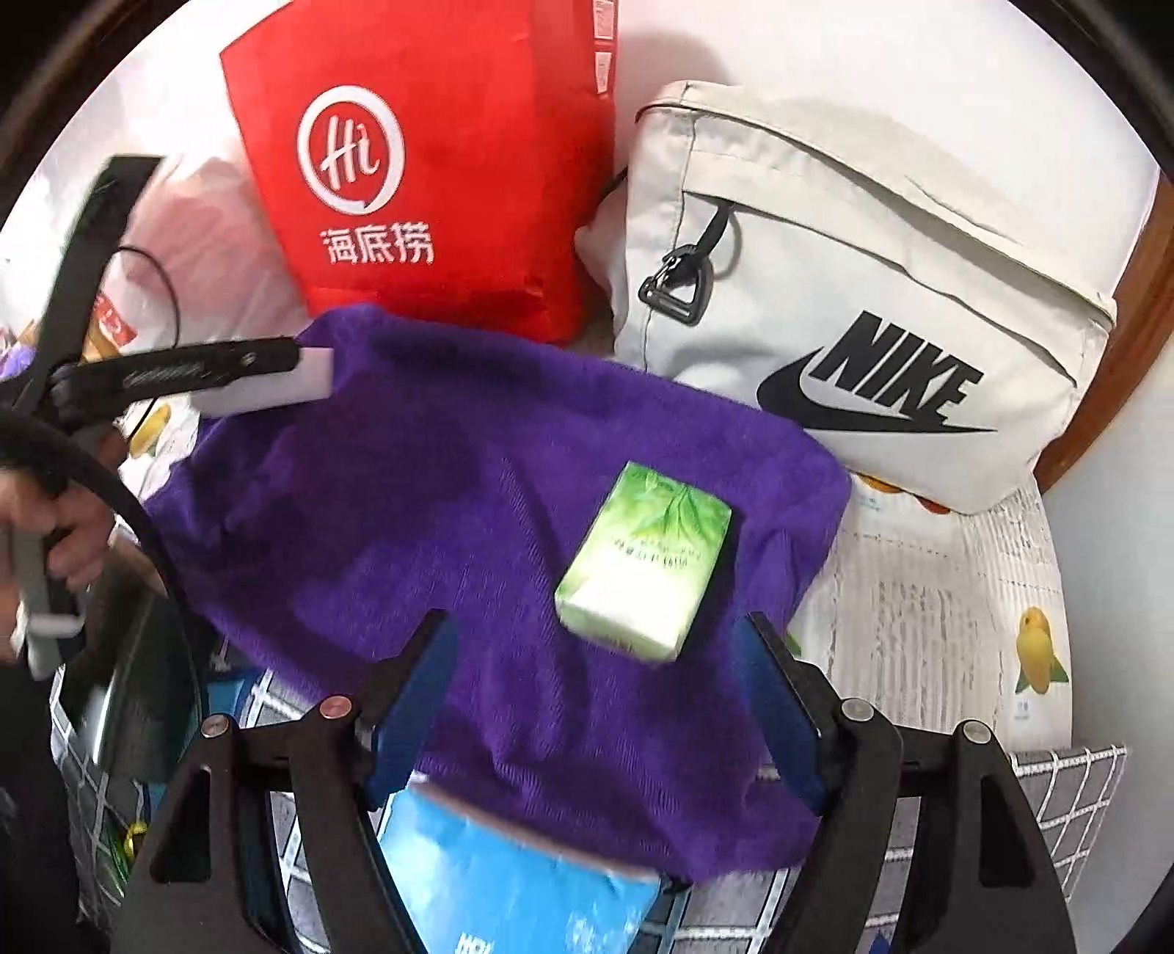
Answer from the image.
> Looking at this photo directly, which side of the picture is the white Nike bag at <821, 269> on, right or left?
Right.
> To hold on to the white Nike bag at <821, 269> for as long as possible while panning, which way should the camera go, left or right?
Right.
